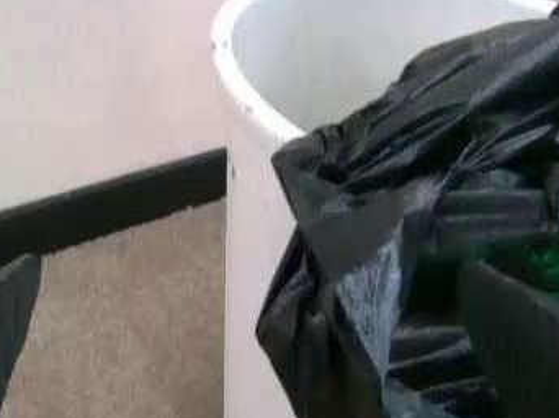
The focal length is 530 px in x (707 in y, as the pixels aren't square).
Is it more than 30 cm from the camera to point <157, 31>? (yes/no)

Yes.

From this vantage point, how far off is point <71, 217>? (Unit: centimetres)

57.3 cm.

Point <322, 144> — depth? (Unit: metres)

0.175 m.

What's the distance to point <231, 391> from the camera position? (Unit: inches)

13.7 in.

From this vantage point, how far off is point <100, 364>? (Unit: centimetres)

48.0 cm.

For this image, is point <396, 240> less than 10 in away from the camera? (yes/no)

Yes.

